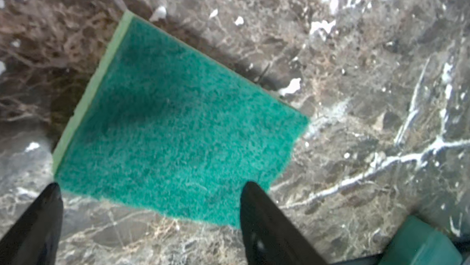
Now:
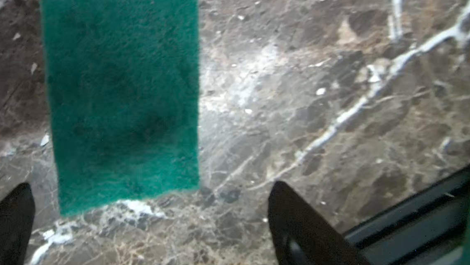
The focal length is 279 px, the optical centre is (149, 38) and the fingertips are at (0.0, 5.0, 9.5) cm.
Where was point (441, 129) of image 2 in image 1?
[379, 221]
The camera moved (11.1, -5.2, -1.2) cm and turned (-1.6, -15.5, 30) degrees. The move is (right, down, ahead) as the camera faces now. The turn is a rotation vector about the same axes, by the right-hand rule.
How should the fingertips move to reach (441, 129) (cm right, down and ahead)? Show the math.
In image 1: (379, 221)
Lens distortion: small
Corrected for the turn = (379, 221) rotated by (1.6, 15.5, -30) degrees = (637, 65)
Parallax in x = 637 - 441 = 196 px
Pixels from centre = 637 - 149 = 488 px
Depth = (focal length · move right - pixels from centre · move ahead) / parallax = (279 · 11.1 - 488 · (-1.2)) / 196 = (3096.9 - (-585.6)) / 196 = 3682.5 / 196 = 18.8 cm
Right of the camera ≈ 19.7 cm
Down from the camera ≈ 5.8 cm
Offset = (right, down, depth) - fingertips = (19.7, 5.8, 18.8) - (0.0, 5.0, 9.5) = (19.7, 0.8, 9.3) cm
Between the fingers? no
